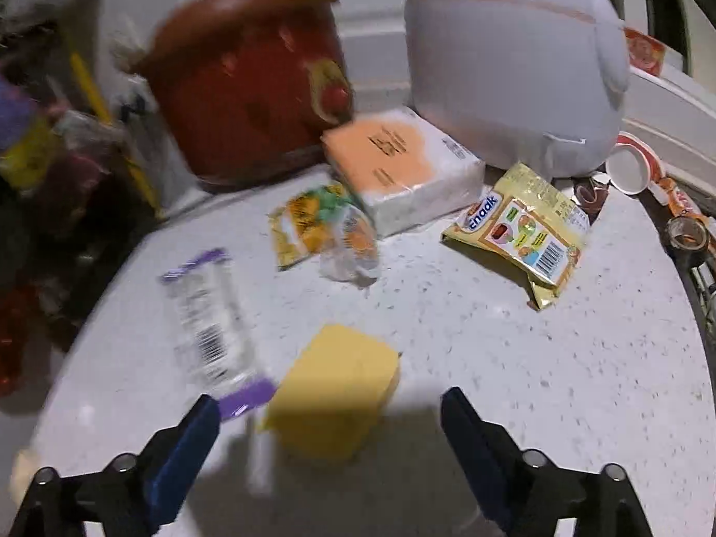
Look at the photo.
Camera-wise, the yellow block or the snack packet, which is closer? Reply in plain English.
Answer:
Should be the yellow block.
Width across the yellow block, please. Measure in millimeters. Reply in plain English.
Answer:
47mm or so.
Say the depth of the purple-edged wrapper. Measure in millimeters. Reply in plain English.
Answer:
It's roughly 181mm from the lens.
